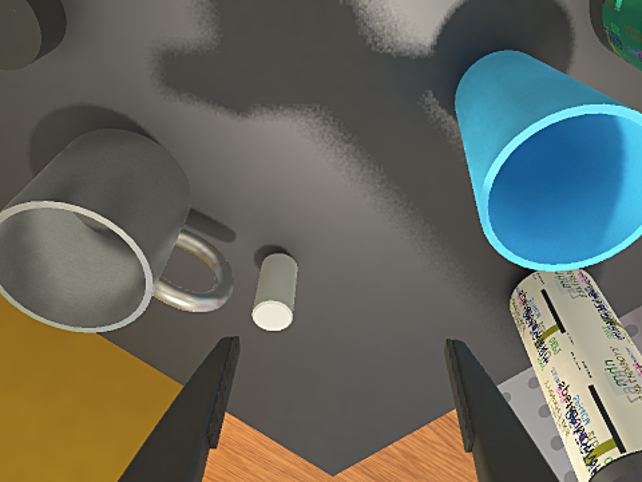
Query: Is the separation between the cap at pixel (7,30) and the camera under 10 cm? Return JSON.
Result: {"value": false}
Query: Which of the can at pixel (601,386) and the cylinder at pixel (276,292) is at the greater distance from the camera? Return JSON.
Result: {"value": "cylinder"}
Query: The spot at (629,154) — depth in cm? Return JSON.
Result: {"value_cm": 19.4}
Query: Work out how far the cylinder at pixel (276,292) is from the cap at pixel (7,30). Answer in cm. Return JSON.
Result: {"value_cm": 17.0}
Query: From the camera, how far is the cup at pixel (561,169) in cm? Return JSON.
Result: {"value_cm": 23.4}
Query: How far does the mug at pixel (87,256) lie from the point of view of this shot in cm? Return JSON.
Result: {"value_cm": 29.6}
